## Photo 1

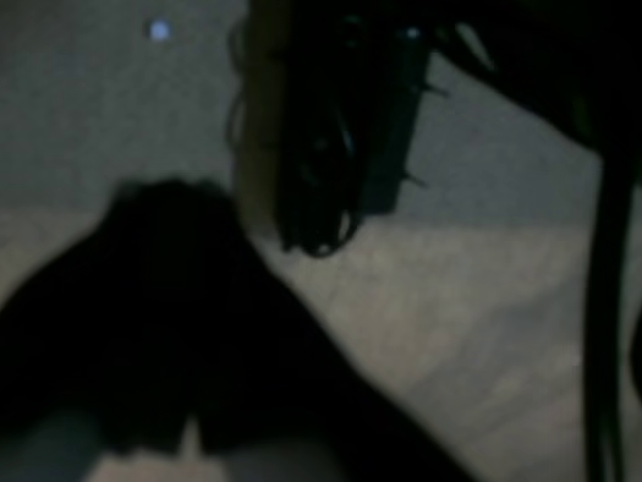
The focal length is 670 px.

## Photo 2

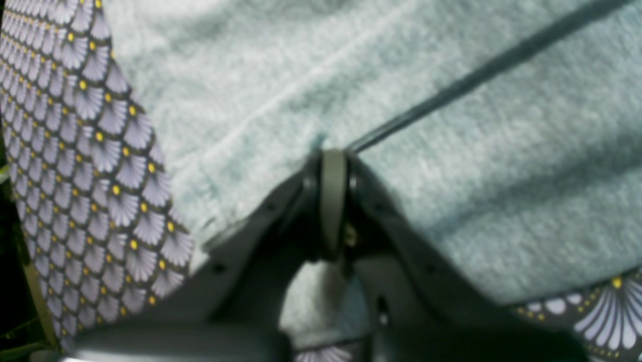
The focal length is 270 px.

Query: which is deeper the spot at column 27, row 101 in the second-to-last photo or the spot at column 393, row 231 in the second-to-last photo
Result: spot at column 393, row 231 in the second-to-last photo
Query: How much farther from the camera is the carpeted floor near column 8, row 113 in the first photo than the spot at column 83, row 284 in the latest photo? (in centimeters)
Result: 33.2
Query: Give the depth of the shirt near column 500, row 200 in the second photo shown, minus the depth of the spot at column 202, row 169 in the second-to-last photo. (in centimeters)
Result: -51.2
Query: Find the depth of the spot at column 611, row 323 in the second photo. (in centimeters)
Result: 7.7
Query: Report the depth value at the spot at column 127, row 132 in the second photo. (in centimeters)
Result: 17.1
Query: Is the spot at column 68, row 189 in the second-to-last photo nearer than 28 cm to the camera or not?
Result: no
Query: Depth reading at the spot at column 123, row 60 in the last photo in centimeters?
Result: 16.0
